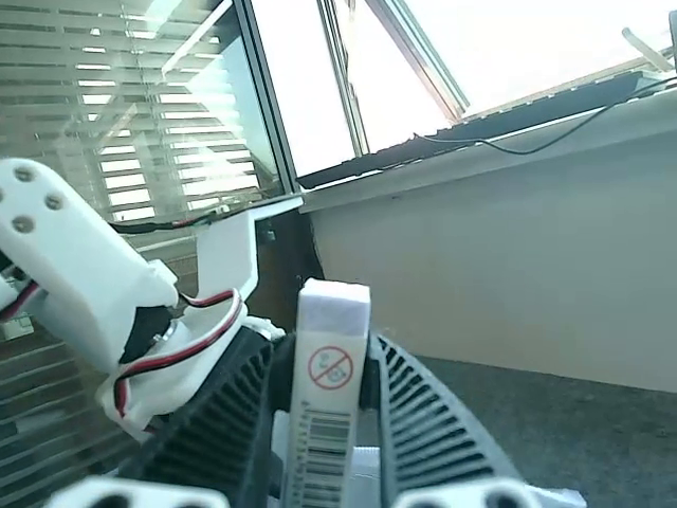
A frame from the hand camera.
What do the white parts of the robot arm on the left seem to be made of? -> They seem to be made of hard white plastic.
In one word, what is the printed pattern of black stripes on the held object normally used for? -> Scanning
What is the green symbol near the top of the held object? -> The crossed-out circle symbol is red, not green.
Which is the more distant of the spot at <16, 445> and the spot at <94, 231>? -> The spot at <16, 445>
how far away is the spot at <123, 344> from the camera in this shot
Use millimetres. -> 153 millimetres
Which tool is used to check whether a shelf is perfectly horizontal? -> A spirit level
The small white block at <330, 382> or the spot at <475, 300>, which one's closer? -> The small white block at <330, 382>
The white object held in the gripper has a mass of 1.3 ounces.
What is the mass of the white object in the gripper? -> The white object has a mass of 1.3 ounces.
